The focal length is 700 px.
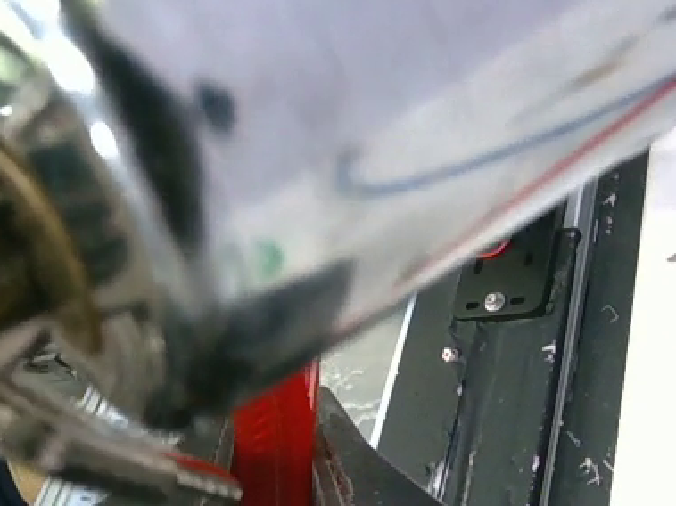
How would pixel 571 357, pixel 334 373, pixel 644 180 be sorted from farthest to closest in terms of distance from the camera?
pixel 334 373
pixel 644 180
pixel 571 357

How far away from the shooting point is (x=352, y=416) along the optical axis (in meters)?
0.528

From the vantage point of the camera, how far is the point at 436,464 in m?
0.455

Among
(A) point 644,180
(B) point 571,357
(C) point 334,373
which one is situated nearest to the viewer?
(B) point 571,357

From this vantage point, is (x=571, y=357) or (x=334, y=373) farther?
(x=334, y=373)

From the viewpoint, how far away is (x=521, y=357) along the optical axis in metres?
0.468

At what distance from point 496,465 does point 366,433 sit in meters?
0.109

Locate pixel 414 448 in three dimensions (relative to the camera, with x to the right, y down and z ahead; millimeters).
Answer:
(52, 133, 472)

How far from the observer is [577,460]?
0.411m

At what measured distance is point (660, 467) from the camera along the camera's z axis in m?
0.375

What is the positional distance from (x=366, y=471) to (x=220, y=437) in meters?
0.026

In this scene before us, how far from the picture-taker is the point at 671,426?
1.262ft

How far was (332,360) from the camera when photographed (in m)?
0.577

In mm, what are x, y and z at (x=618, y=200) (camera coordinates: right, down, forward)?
(194, -36, 507)

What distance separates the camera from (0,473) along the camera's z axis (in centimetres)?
93.2

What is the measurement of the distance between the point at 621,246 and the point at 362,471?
1.415 feet

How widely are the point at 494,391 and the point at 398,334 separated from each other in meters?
0.105

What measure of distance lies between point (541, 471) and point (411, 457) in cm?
9.0

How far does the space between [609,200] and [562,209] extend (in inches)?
1.23

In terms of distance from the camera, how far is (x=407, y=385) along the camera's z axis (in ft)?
1.674

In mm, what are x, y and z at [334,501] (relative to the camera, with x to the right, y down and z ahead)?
(0, 33, 91)

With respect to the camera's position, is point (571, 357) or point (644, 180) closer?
point (571, 357)
